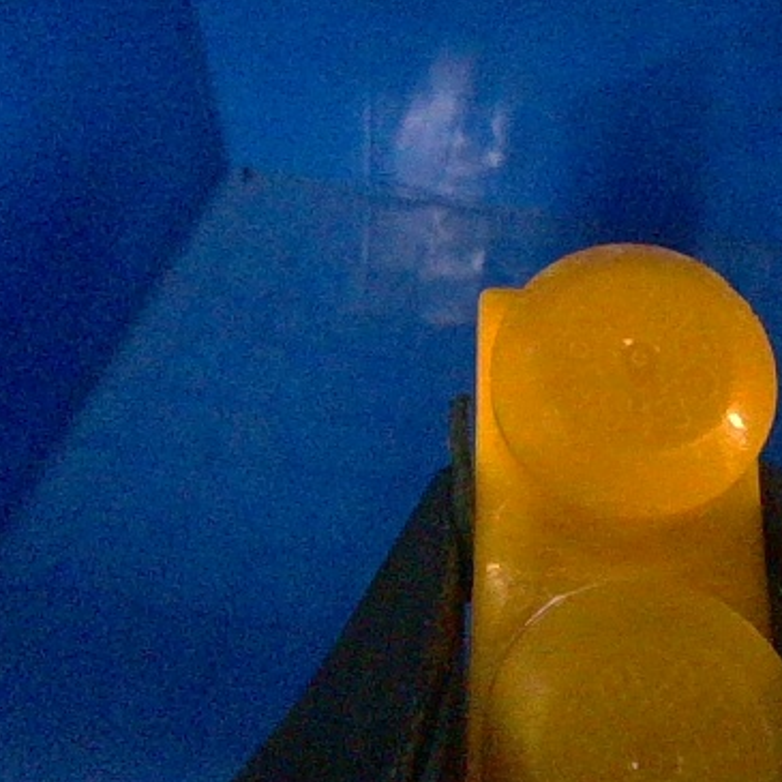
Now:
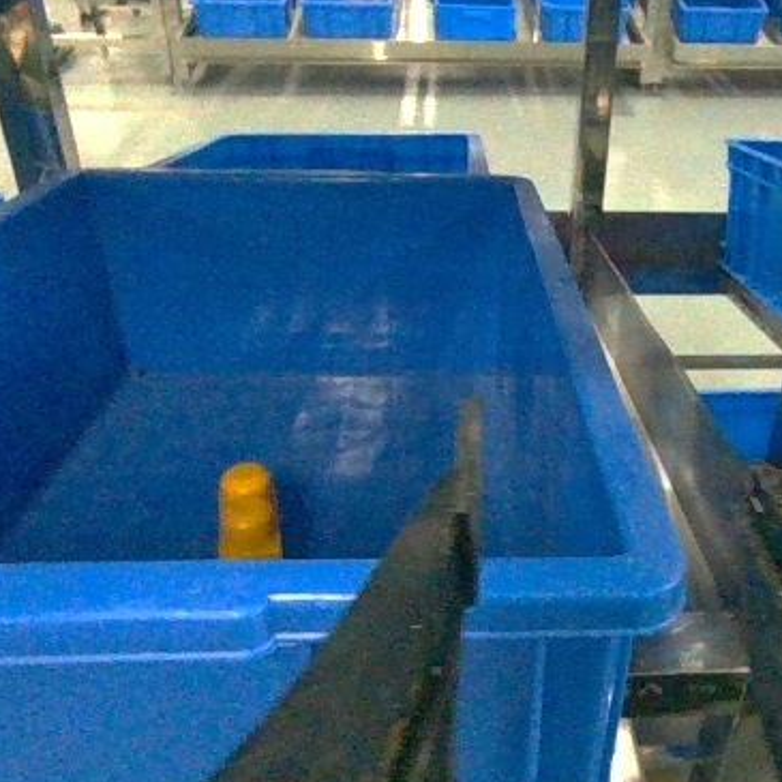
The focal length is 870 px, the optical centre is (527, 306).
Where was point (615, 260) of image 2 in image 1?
out of view
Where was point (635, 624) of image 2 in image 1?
out of view
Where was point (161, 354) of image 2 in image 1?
[279, 147]
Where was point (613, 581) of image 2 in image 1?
out of view
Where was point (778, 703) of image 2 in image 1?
on the gripper
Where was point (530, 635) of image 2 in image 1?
out of view
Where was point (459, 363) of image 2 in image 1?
[734, 225]
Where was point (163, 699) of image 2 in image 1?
out of view
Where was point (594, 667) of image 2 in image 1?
out of view
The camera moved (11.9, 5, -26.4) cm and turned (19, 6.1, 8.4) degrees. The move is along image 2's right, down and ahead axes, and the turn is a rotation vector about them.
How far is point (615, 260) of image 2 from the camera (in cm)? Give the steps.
Match in image 1: out of view, so can't triangulate
Depth by eye: about 117.3 cm
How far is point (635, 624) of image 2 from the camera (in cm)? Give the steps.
Match in image 1: out of view, so can't triangulate
Depth by eye: about 24.0 cm
